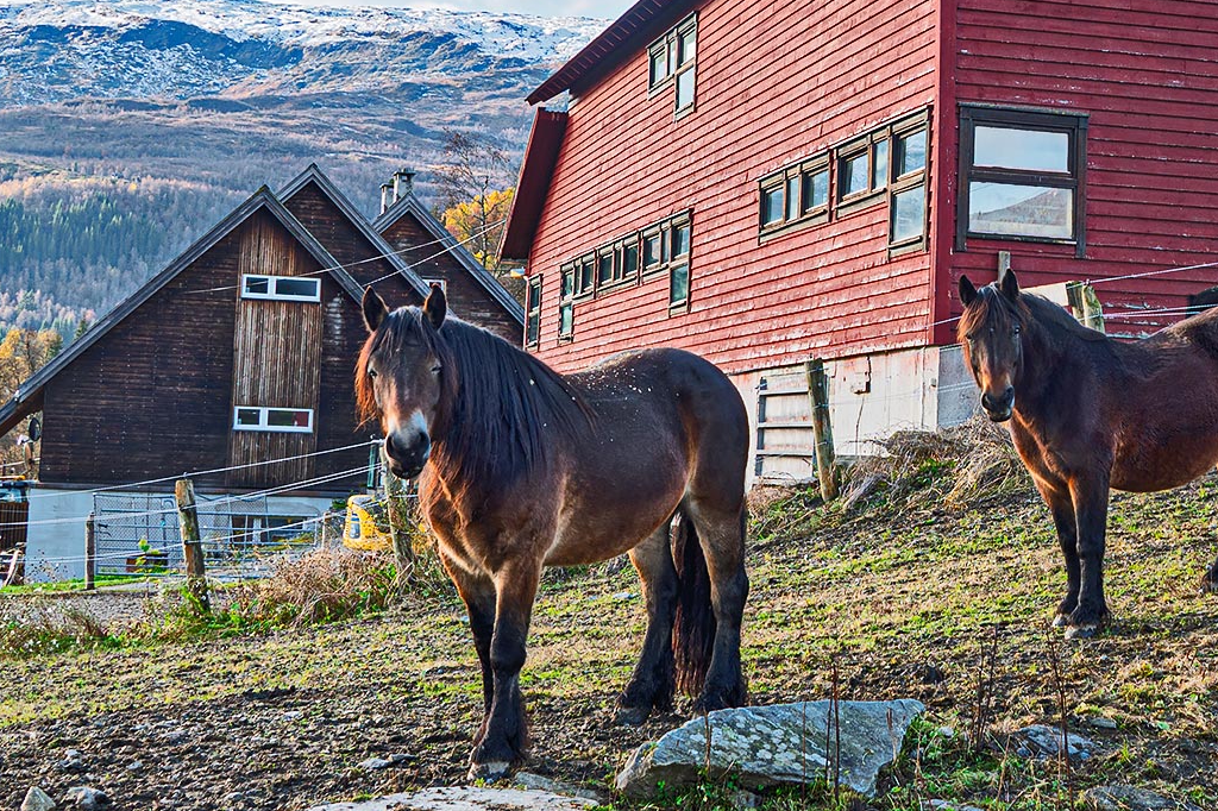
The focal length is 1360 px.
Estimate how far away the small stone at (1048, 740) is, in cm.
474.6
